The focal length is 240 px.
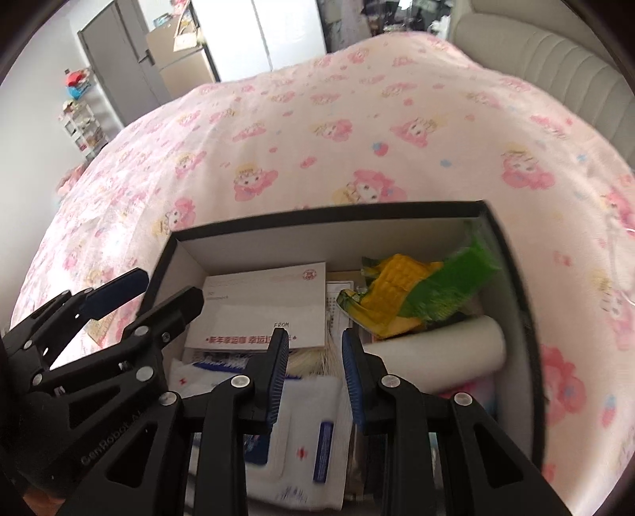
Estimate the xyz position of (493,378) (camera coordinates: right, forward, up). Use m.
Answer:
(0.141, 0.140, -0.084)

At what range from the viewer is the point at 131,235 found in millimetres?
376

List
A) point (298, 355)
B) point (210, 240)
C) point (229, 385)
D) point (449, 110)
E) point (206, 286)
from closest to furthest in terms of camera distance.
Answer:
point (229, 385) < point (298, 355) < point (210, 240) < point (206, 286) < point (449, 110)

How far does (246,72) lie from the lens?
126.2 centimetres

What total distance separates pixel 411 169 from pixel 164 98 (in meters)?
2.703

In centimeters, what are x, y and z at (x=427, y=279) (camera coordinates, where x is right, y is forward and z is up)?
(6.1, 12.2, -0.4)

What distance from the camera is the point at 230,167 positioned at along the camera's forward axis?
0.416 m

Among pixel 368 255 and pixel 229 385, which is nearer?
pixel 229 385

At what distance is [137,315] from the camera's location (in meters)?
0.172

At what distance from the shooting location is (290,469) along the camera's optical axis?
119 millimetres

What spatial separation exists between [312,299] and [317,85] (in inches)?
27.94

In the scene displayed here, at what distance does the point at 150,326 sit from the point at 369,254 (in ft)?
0.575

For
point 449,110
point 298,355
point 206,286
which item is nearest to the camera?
point 298,355

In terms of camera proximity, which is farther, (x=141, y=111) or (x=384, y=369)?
(x=141, y=111)

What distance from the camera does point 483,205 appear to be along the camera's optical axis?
155 mm

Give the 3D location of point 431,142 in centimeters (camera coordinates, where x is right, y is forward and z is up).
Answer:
(18.1, 30.6, 19.8)

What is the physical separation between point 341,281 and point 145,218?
41.1 centimetres

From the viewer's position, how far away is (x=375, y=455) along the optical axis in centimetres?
12.7

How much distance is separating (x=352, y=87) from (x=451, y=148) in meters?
0.418

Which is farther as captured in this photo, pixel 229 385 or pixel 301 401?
pixel 301 401

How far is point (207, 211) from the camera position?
14.27 inches

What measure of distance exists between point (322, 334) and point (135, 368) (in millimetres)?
148

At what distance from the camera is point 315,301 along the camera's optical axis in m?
0.216
